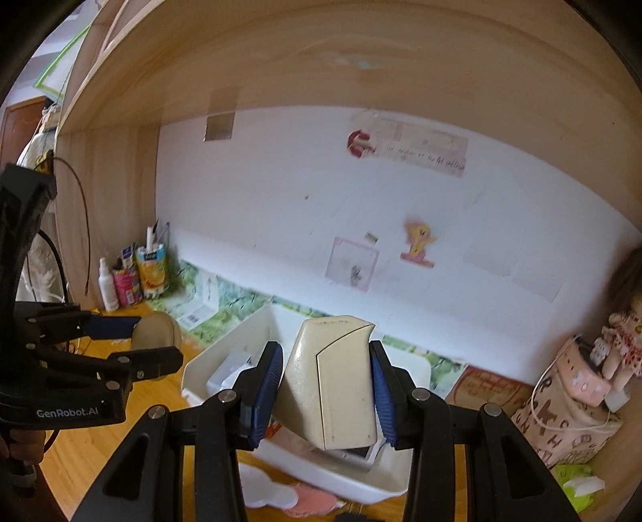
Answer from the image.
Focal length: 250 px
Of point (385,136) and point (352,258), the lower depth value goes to point (385,136).
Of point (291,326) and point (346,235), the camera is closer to point (346,235).
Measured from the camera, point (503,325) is thirty-one centimetres away.
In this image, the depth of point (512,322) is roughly thirty centimetres.
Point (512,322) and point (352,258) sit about twenty-eight centimetres from each other.
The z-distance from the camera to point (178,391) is thirty-three centimetres.
